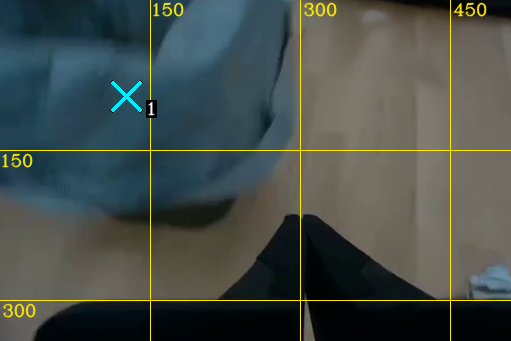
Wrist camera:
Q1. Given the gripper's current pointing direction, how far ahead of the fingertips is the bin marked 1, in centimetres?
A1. 5.6 cm

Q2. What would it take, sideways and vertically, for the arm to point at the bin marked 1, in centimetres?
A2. 7.7 cm left, 3.6 cm up

